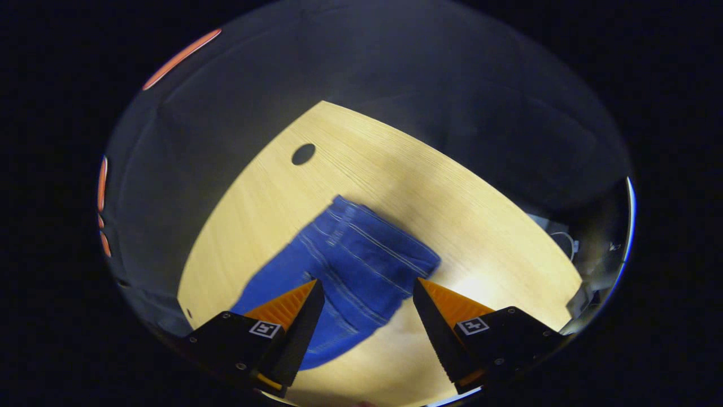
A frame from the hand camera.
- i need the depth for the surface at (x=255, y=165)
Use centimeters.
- Approx. 37.6 centimeters.
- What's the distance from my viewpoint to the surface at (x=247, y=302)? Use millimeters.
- Approx. 233 millimeters.
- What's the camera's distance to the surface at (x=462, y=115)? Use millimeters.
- Approx. 452 millimeters.
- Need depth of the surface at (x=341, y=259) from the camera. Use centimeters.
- Approx. 21.1 centimeters.
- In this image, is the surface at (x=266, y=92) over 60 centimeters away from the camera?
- No.
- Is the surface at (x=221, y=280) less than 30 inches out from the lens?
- Yes.
